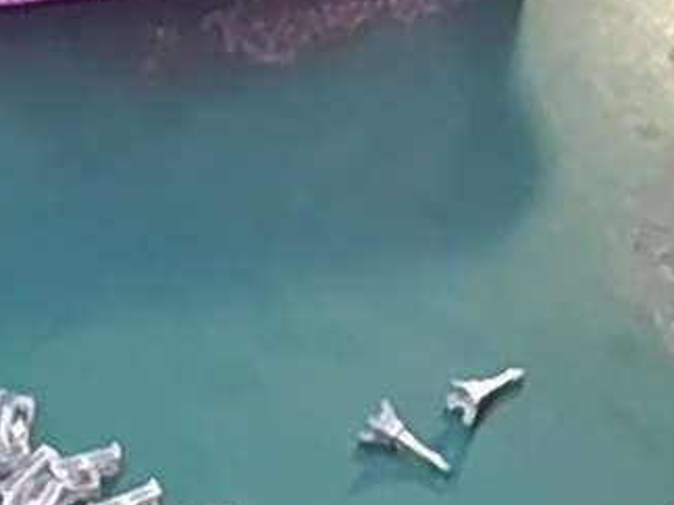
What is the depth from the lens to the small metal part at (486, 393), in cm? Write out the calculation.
Edges: (459, 423), (523, 368)
Actual size across the view ≈ 2.0 cm
Size in the image = sqrt((523 - 459)^2 + (423 - 368)^2) = 84 px
Focal length ≈ 1400 px
Depth = focal length * actual size / size in the image = 1400 * 2.0 / 84 = 33.3 cm
